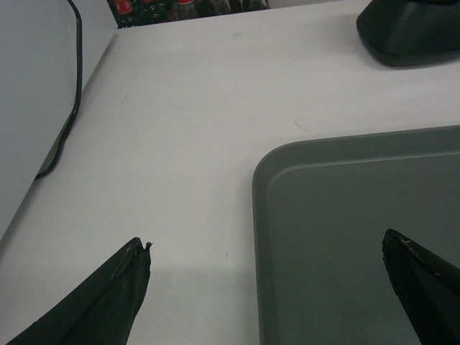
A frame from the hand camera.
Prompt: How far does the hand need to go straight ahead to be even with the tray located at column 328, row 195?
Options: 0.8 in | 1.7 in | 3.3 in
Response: 3.3 in

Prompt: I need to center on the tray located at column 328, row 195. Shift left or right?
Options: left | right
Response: right

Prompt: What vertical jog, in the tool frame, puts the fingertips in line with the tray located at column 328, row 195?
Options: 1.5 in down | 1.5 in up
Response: 1.5 in down

